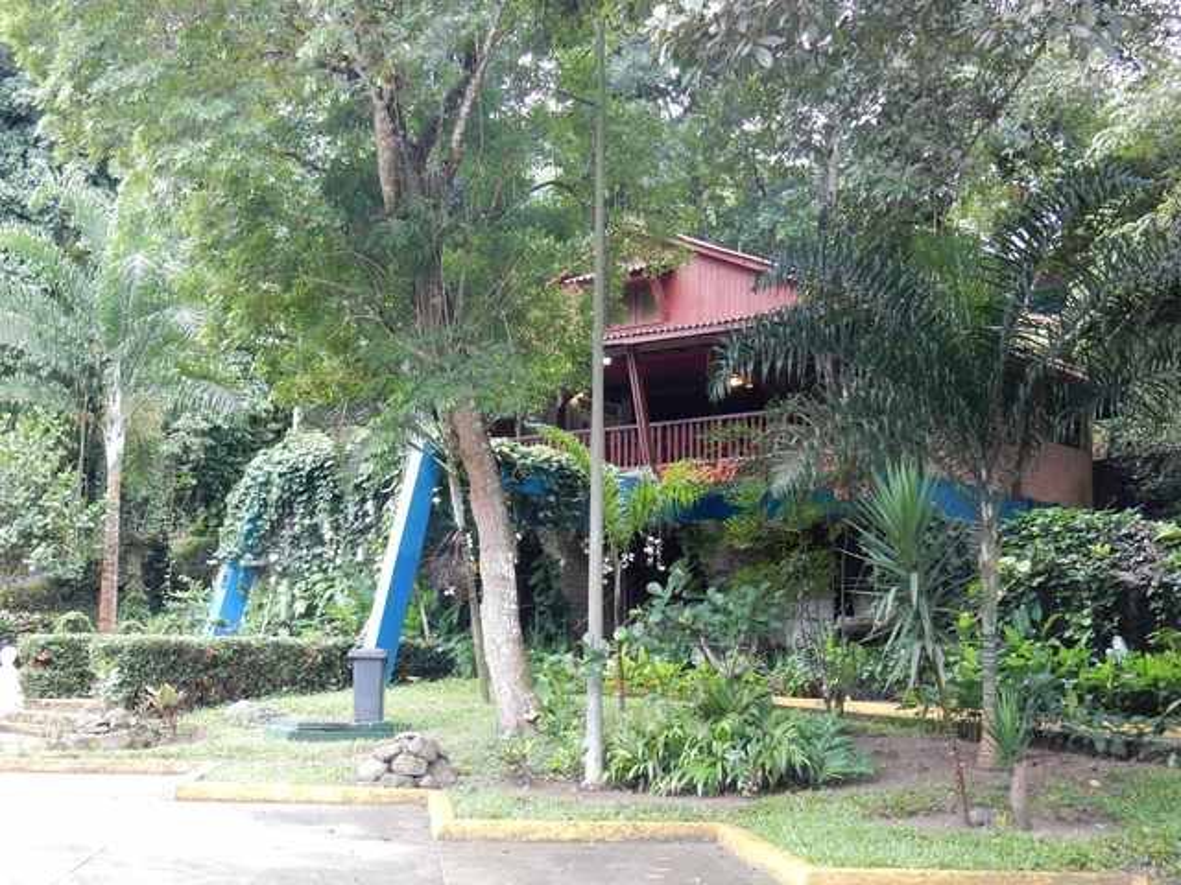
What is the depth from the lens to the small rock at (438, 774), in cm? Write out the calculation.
Edges: (419, 779), (457, 779)
True size across the view ≈ 32.2 cm
Size in the image = 457 − 419 = 38 px
Focal length ≈ 1210 px
Distance from the camera = focal length × true size / size in the image = 1210 × 32.2 / 38 = 1025.3 cm
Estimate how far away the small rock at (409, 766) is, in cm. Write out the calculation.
Edges: (390, 762), (428, 769)
True size across the view ≈ 31.9 cm
Size in the image = √((428 − 390)² + (769 − 762)²) = 39 px
Distance from the camera = focal length × true size / size in the image = 1210 × 31.9 / 39 = 989.7 cm
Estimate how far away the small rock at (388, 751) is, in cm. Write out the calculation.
Edges: (373, 758), (399, 743)
True size across the view ≈ 25.4 cm
Size in the image = √((399 − 373)² + (758 − 743)²) = 30 px
Distance from the camera = focal length × true size / size in the image = 1210 × 25.4 / 30 = 1024.5 cm
